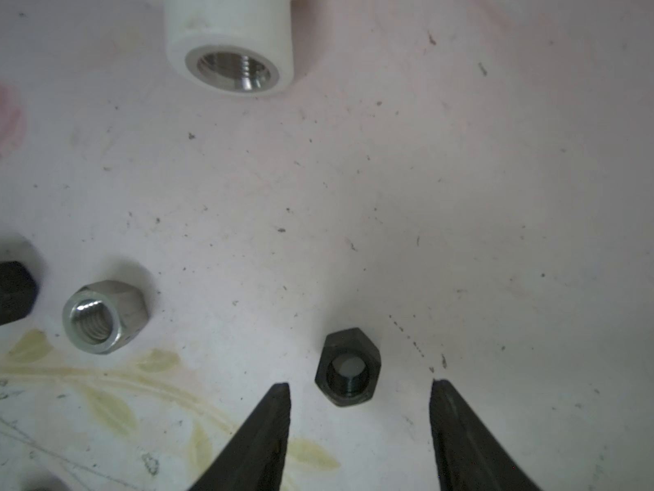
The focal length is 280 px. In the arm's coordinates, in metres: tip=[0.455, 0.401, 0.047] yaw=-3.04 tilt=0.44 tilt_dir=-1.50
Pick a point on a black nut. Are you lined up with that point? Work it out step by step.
Black nut: at (349, 365)
Going straight down, the gripper lands at: (358, 375)
Gap right in the picture: about -0.004 m
Gap up in the picture: about 0.002 m
Picture right, in the arm's axes = (cos(yaw), sin(yaw)) = (cos(-3.04), sin(-3.04)) = (-0.995, -0.101)
Picture up, in the arm's axes = (-sin(yaw), cos(yaw)) = (0.101, -0.995)
Move = gap right * picture right + gap up * picture up = -0.004 * (-0.995, -0.101) + 0.002 * (0.101, -0.995) = (0.004, -0.002) m
Target = tip + move = (0.455, 0.401) + (0.004, -0.002) = (0.459, 0.399) m
Length of the move = sqrt(0.004^2 + (-0.002)^2) = 0.004 m
Lined up (within 0.02 m)? 0.004 < 0.02, so yes
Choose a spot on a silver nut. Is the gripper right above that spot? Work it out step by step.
Silver nut: at (104, 312)
Going straight down, the gripper lands at: (358, 375)
Gap right in the picture: about -0.107 m
Gap up in the picture: about 0.021 m
Picture right, in the arm's axes = (cos(yaw), sin(yaw)) = (cos(-3.04), sin(-3.04)) = (-0.995, -0.101)
Picture up, in the arm's axes = (-sin(yaw), cos(yaw)) = (0.101, -0.995)
Move = gap right * picture right + gap up * picture up = -0.107 * (-0.995, -0.101) + 0.021 * (0.101, -0.995) = (0.109, -0.010) m
Target = tip + move = (0.455, 0.401) + (0.109, -0.010) = (0.564, 0.391) m
Length of the move = sqrt(0.109^2 + (-0.010)^2) = 0.109 m
Lined up (within 0.02 m)? 0.109 >= 0.02, so no
